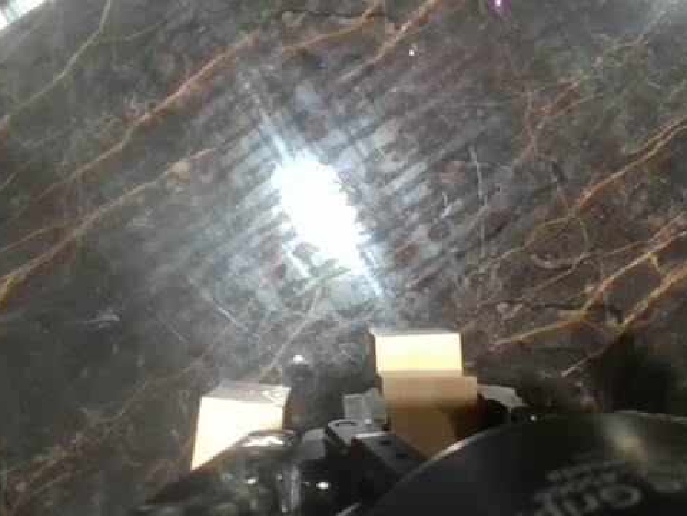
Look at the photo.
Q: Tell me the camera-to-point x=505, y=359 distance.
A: 260 millimetres
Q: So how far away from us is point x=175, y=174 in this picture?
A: 262 millimetres
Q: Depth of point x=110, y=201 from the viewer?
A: 261 millimetres
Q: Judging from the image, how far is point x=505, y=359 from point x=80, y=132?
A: 195 millimetres
